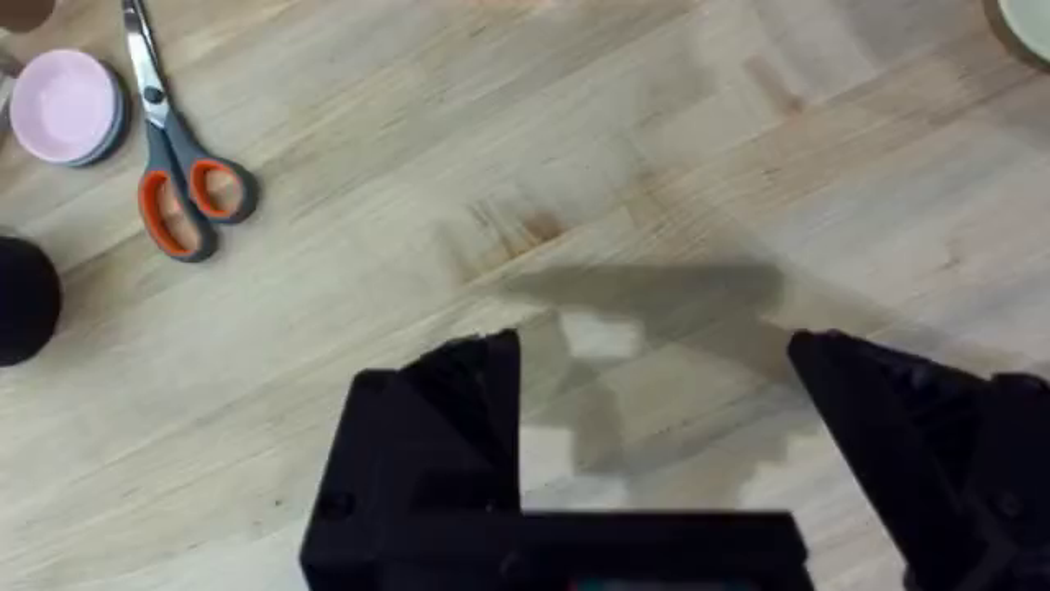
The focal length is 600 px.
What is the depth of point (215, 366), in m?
0.409
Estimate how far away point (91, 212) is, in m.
0.428
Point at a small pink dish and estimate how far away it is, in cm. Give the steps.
Location: (66, 107)
Edge pixels: (68, 50), (68, 166)
Size in the image = 166 - 50 = 116 px
True size ≈ 8.2 cm
Depth = focal length × true size / size in the image = 600 × 8.2 / 116 = 42.4 cm
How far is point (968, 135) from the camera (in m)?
0.353
